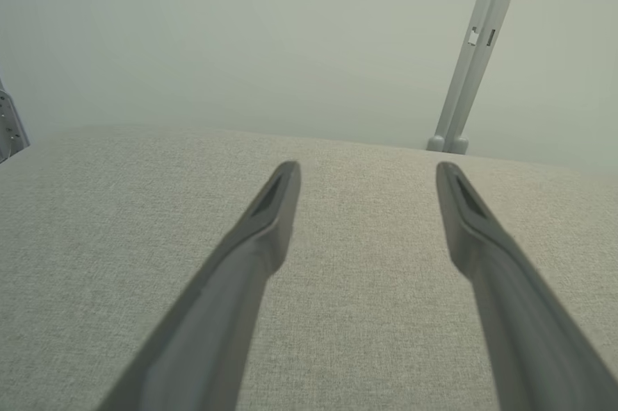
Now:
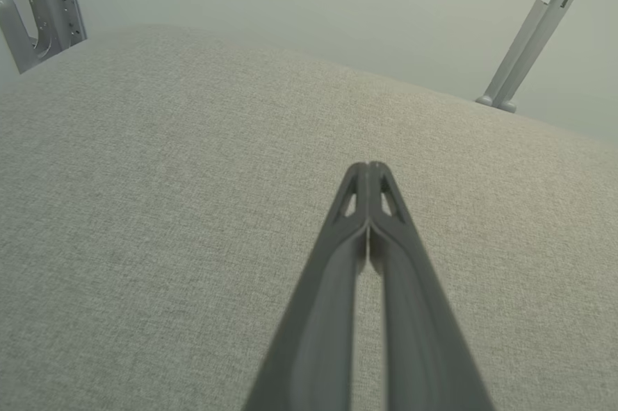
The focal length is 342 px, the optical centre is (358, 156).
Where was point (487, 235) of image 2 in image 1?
[438, 298]
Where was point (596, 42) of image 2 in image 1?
[525, 71]
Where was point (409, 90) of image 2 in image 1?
[351, 152]
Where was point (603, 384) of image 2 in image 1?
out of view
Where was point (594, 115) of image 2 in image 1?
[540, 136]
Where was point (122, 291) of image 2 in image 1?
out of view
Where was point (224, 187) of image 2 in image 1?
[156, 303]
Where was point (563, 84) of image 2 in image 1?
[505, 113]
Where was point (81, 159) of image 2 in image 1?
[3, 297]
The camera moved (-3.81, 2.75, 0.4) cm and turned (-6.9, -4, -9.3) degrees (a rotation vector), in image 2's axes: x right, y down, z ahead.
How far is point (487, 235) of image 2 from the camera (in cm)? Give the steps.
In image 1: (438, 298)
Lens distortion: small
With the camera's turn undone = (438, 298) rotated by (6.9, 4, 9.3) degrees = (439, 266)
Disparity in x = 439 - 487 = -48 px
Pixels from centre = 439 - 358 = 81 px
Depth = (focal length · move right - pixels from centre · move ahead) / disparity = (342 · (-3.81) - 81 · 0.4) / (-48) = (-1303.02 - 32.4) / (-48) = -1335.42 / (-48) = 27.8 cm
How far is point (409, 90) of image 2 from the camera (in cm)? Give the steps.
In image 1: (351, 152)
Lens distortion: small
With the camera's turn undone = (351, 152) rotated by (6.9, 4, 9.3) degrees = (379, 112)
Disparity in x = 379 - 409 = -30 px
Pixels from centre = 379 - 358 = 21 px
Depth = (focal length · move right - pixels from centre · move ahead) / disparity = (342 · (-3.81) - 21 · 0.4) / (-30) = (-1303.02 - 8.4) / (-30) = -1311.42 / (-30) = 43.7 cm
